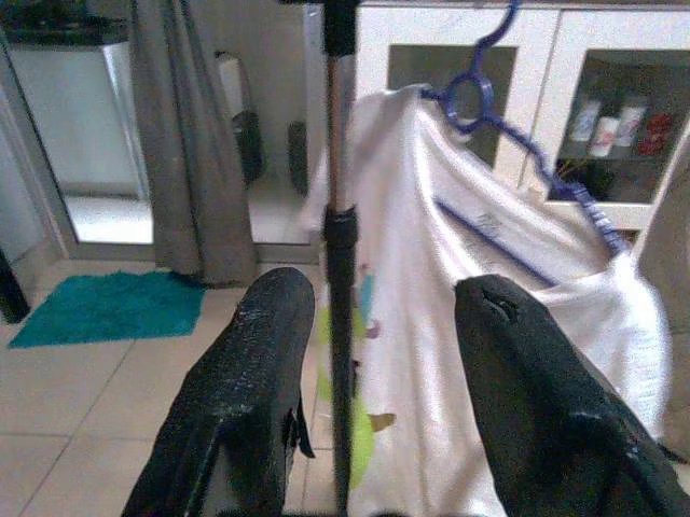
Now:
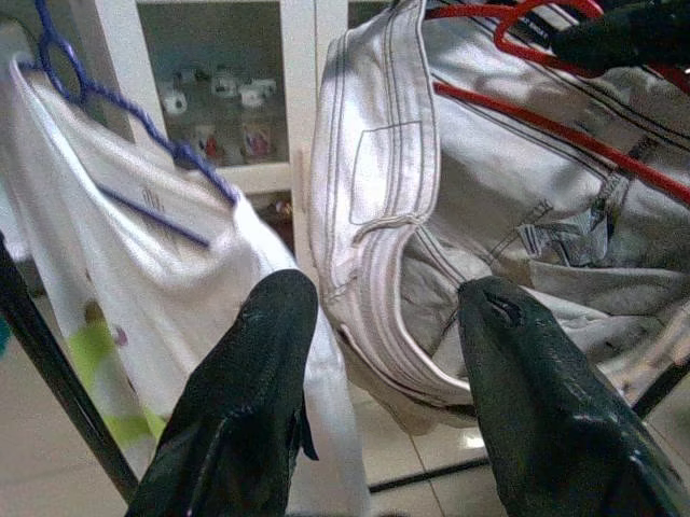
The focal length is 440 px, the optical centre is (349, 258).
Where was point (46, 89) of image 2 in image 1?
[425, 113]
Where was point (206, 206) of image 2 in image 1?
[568, 234]
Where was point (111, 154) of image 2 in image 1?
[465, 174]
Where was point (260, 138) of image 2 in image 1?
hidden
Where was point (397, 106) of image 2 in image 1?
out of view
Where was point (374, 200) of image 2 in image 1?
out of view
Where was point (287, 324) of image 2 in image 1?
on the gripper
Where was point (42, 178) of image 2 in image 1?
[372, 184]
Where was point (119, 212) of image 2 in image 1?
[444, 225]
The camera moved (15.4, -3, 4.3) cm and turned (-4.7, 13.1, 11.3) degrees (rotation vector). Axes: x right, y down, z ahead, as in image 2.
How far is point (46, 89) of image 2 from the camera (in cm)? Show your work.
In image 1: (425, 113)
Lens distortion: small
Without the rotation = (425, 113) rotated by (4.7, -13.1, -11.3) degrees = (291, 70)
Parallax in x = 291 - 46 = 245 px
Pixels from centre = 291 - 349 = -58 px
Depth = (focal length * move right - pixels from centre * move ahead) / parallax = (440 * 15.4 - (-58) * 4.3) / 245 = (6776 - (-249.4)) / 245 = 7025.4 / 245 = 28.7 cm
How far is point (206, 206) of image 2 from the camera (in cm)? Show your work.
In image 1: (568, 234)
Lens distortion: small
Without the rotation = (568, 234) rotated by (4.7, -13.1, -11.3) degrees = (444, 171)
Parallax in x = 444 - 206 = 238 px
Pixels from centre = 444 - 349 = 95 px
Depth = (focal length * move right - pixels from centre * move ahead) / parallax = (440 * 15.4 - 95 * 4.3) / 238 = (6776 - 408.5) / 238 = 6367.5 / 238 = 26.8 cm
